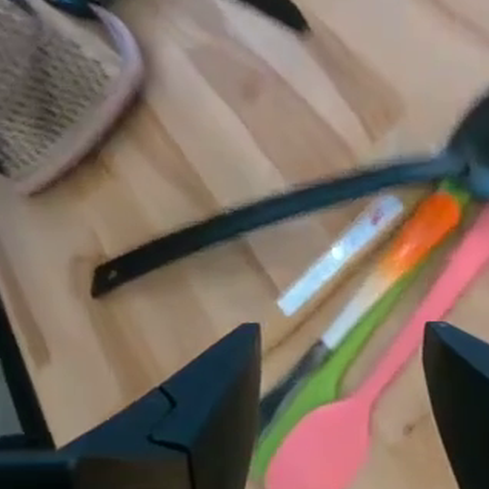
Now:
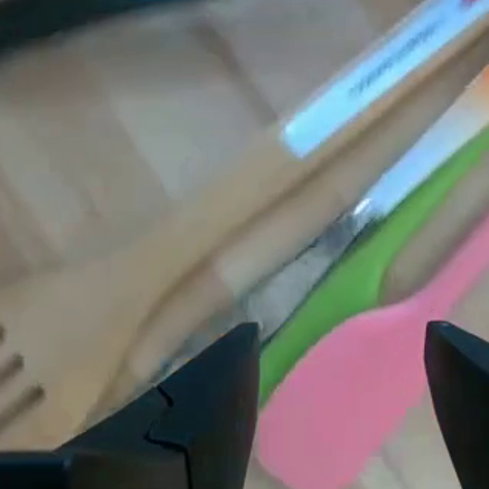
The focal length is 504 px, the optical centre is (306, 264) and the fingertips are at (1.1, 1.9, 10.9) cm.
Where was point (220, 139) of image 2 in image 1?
[251, 307]
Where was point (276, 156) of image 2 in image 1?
[279, 315]
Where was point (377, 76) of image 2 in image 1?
[330, 265]
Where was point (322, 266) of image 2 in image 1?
[303, 379]
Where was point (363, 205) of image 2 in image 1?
[323, 340]
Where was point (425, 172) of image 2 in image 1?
[355, 319]
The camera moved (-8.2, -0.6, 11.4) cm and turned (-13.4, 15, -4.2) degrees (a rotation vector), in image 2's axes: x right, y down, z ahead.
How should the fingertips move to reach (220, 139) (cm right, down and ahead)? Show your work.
In image 1: (251, 307)
Lens distortion: small
With the camera's turn undone = (251, 307) rotated by (13.4, -15, 4.2) degrees = (110, 177)
Shift in x = 110 - 220 = -110 px
Pixels from centre = 110 - 306 = -196 px
Depth = (focal length * move right - pixels from centre * move ahead) / shift = (504 * (-8.2) - (-196) * 11.4) / (-110) = (-4132.8 - (-2234.4)) / (-110) = -1898.4 / (-110) = 17.3 cm
Right of the camera = (x - centre x) * depth / focal length = (220 - 306) * 17.3 / 504 = -3.0 cm
Down from the camera = (y - centre y) * depth / focal length = (139 - 264) * 17.3 / 504 = -4.3 cm
From the fingertips = (right, down, depth) - fingertips = (-3.0, -4.3, 17.3) - (1.1, 1.9, 10.9) = (-4.1, -6.2, 6.4) cm
Between the fingers? no
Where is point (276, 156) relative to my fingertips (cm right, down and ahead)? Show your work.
In image 1: (279, 315)
Lens distortion: small
With the camera's turn undone = (279, 315) rotated by (13.4, -15, 4.2) degrees = (141, 188)
Shift in x = 141 - 276 = -135 px
Pixels from centre = 141 - 306 = -165 px
Depth = (focal length * move right - pixels from centre * move ahead) / shift = (504 * (-8.2) - (-165) * 11.4) / (-135) = (-4132.8 - (-1881)) / (-135) = -2251.8 / (-135) = 16.7 cm
Right of the camera = (x - centre x) * depth / focal length = (276 - 306) * 16.7 / 504 = -1.0 cm
Down from the camera = (y - centre y) * depth / focal length = (156 - 264) * 16.7 / 504 = -3.6 cm
From the fingertips = (right, down, depth) - fingertips = (-1.0, -3.6, 16.7) - (1.1, 1.9, 10.9) = (-2.1, -5.5, 5.8) cm
Between the fingers? no
